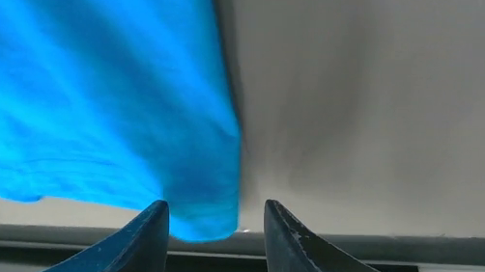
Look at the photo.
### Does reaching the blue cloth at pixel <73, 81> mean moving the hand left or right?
left

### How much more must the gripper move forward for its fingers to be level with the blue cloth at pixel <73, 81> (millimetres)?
33

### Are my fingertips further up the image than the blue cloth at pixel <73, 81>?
no

